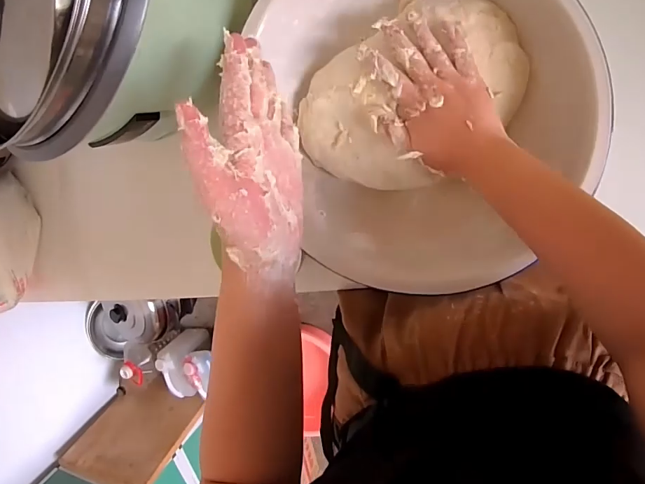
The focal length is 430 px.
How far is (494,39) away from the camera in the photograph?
35.4 centimetres

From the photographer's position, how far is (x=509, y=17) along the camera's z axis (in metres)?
0.359

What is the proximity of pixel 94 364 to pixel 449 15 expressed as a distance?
5.071 ft

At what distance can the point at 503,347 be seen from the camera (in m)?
0.320

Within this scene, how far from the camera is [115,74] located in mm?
294

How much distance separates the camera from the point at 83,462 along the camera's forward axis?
1097 mm

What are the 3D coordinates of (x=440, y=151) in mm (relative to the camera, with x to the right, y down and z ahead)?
(103, -79, 362)

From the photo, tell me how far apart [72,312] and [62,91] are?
4.730 ft

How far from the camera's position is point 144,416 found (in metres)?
1.260

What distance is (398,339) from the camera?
15.05 inches

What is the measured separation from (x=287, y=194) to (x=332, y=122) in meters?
0.160

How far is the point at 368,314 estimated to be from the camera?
45.2 cm

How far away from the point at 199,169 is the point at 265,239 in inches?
2.27

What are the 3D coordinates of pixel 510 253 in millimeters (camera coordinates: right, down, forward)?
(178, 11, 382)

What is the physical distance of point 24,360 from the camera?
50.92 inches

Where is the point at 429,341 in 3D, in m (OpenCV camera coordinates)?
(0.093, 0.086, 0.360)

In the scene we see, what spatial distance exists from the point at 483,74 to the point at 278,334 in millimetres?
296
